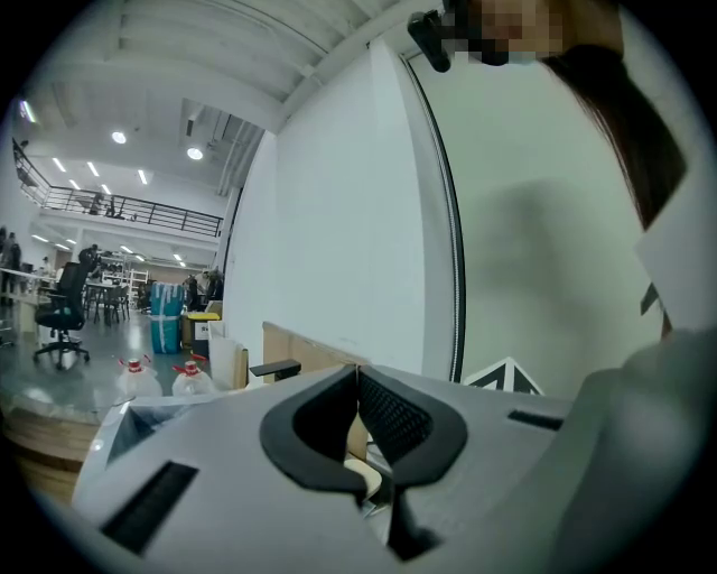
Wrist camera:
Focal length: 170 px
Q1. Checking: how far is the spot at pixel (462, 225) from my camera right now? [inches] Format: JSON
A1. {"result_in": 16.0}

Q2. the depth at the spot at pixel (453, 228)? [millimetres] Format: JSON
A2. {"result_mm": 416}

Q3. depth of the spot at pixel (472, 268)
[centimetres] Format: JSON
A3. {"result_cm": 38.2}

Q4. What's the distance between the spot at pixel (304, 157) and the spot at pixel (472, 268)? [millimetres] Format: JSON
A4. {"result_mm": 890}

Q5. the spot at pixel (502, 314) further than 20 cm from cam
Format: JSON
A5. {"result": true}

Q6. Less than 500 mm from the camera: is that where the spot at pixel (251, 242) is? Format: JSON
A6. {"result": false}

